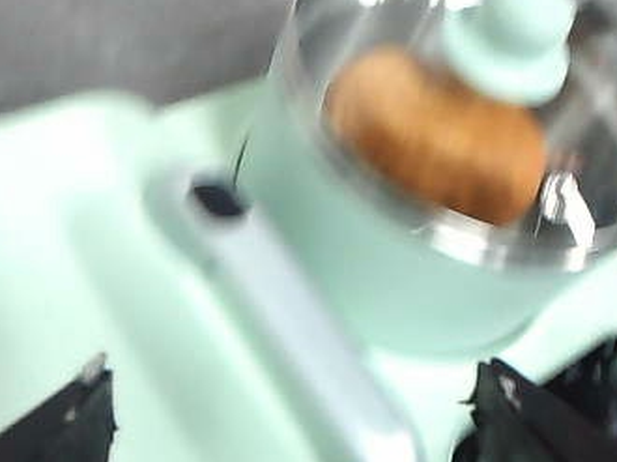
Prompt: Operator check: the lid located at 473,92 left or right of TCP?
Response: Right, I think.

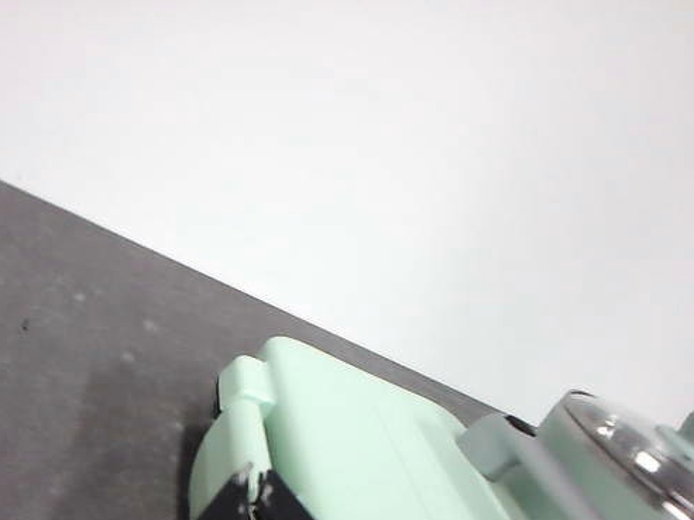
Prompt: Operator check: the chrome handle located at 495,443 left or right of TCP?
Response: Right, I think.

